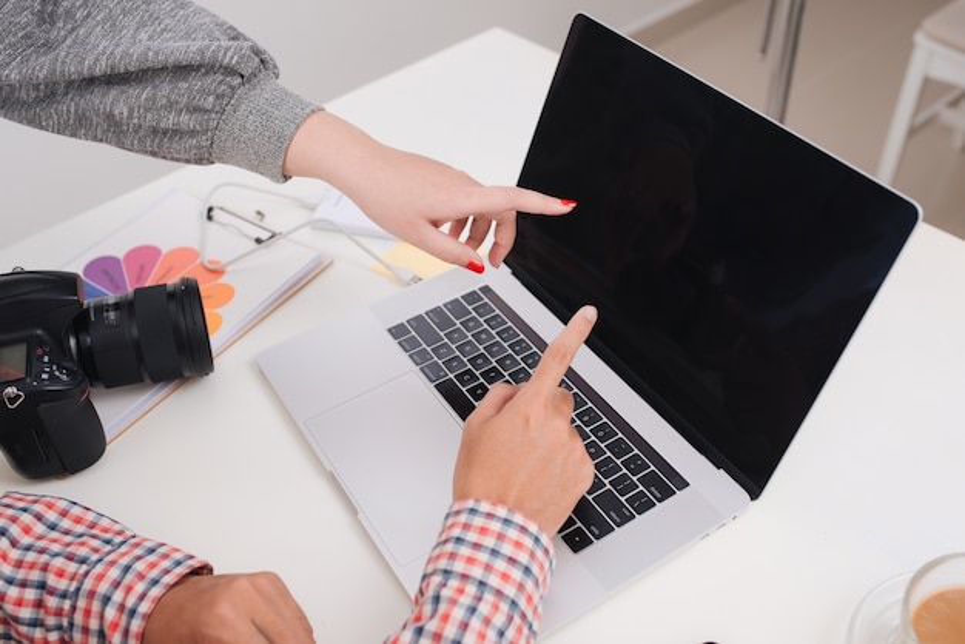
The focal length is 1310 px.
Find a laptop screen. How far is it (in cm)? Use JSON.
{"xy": [702, 247], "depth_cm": 99.5}
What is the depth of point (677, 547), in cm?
95.8
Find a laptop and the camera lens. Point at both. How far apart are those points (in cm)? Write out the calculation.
Laptop: at (665, 339), depth ≈ 102.7 cm
Camera lens: at (144, 336), depth ≈ 106.4 cm
Gap in the image plane ≈ 41.7 cm
Depth gap = 106.4 - 102.7 = 3.7 cm
Distance = sqrt(gap in the image plane^2 + depth gap^2) = sqrt(41.7^2 + 3.7^2) = 41.9 cm
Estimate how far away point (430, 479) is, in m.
1.006
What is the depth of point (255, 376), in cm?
112.3
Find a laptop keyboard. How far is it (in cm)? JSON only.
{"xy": [512, 355], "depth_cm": 109.2}
